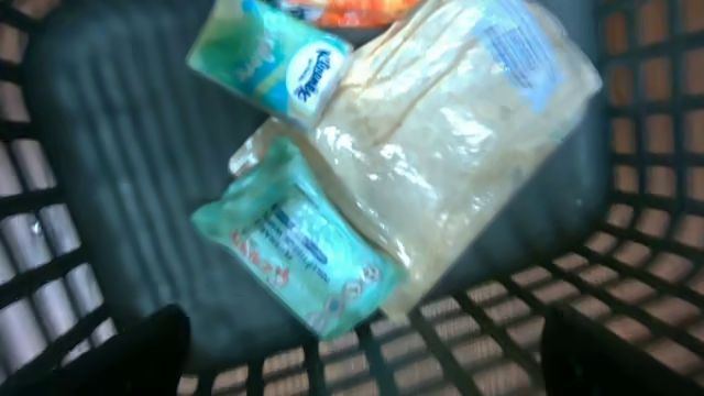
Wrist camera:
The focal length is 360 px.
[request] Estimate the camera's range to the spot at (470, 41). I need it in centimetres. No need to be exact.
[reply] Around 21 cm.
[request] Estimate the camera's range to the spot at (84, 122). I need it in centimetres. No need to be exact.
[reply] Around 20 cm.
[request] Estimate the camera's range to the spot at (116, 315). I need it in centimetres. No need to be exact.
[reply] Around 21 cm.
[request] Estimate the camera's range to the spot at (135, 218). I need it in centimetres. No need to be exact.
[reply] Around 22 cm.
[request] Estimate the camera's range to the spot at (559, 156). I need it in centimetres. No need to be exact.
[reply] Around 27 cm.
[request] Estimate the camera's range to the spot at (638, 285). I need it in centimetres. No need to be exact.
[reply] Around 22 cm.
